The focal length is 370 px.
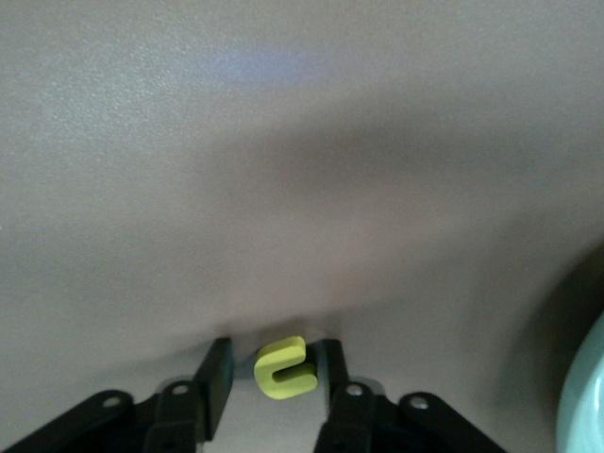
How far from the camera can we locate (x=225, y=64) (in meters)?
0.125

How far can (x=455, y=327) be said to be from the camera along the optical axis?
0.153 meters

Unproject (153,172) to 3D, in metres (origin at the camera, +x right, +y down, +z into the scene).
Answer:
(-0.056, -0.021, 0.135)

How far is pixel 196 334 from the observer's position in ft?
0.503

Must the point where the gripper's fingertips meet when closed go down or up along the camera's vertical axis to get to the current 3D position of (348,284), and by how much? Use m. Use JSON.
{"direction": "up", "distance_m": 0.037}

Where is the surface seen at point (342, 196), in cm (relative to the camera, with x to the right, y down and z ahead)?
(1.4, -1.2, 13.8)

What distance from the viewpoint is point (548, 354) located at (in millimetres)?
156

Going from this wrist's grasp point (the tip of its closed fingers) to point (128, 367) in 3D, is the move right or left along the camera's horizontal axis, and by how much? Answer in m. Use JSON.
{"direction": "left", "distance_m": 0.065}

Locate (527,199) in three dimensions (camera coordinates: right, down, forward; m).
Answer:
(0.085, -0.011, 0.138)

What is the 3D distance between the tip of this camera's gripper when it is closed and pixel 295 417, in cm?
2.8

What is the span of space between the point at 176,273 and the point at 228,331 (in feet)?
0.107

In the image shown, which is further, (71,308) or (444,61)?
(71,308)

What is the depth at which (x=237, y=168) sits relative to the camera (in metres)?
0.135

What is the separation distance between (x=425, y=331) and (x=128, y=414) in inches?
4.46

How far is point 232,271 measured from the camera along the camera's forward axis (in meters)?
0.146

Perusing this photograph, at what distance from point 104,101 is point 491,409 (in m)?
0.204

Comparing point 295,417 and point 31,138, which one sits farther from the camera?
point 295,417

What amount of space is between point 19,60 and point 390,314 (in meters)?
0.165

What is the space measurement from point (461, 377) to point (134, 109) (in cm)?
17.2

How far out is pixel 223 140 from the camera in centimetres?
13.2

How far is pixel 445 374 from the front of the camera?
159 mm

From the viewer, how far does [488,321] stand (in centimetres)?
15.2

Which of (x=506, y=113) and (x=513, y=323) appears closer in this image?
(x=506, y=113)

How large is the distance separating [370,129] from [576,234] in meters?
0.092

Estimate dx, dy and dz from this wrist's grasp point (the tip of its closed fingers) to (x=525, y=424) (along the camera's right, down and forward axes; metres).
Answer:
(0.112, 0.030, 0.002)
